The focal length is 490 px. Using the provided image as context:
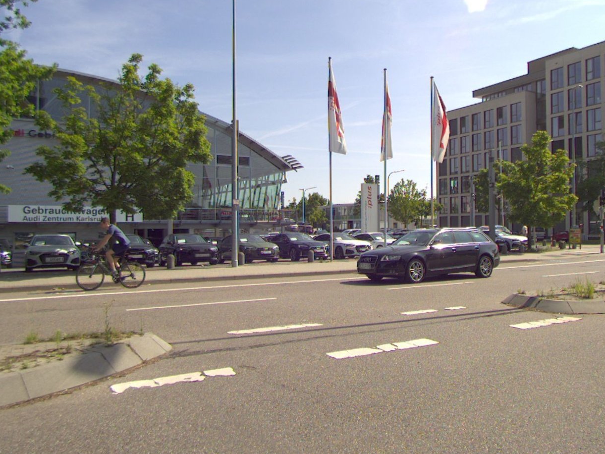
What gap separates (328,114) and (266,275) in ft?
29.8

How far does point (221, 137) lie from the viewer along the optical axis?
40920mm

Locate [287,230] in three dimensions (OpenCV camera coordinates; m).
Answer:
(-2.04, 0.38, 64.47)

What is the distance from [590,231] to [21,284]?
73.5 meters

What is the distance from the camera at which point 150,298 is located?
9850 mm

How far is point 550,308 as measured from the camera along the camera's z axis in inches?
308

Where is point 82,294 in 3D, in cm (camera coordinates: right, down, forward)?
(-488, 143, 1090)

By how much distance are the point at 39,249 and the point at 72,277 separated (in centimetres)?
489

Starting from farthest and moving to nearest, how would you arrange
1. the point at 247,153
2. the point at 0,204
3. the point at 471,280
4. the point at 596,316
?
the point at 247,153, the point at 0,204, the point at 471,280, the point at 596,316

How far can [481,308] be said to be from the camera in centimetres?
792

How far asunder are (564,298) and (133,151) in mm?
12342

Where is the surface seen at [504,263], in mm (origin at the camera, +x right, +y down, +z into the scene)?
(7722, 1363, 18616)

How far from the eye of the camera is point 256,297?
9869mm

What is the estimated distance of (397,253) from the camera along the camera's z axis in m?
13.5

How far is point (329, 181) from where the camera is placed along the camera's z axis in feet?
70.7

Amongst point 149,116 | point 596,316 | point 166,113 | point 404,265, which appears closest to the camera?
point 596,316

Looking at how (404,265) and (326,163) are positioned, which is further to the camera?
(326,163)

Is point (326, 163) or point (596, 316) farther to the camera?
point (326, 163)

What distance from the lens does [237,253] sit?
1853 centimetres

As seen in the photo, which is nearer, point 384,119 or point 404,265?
point 404,265

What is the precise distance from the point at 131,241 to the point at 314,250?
1171 centimetres

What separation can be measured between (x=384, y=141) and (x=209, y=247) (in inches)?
381

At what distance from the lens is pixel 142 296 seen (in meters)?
10.4
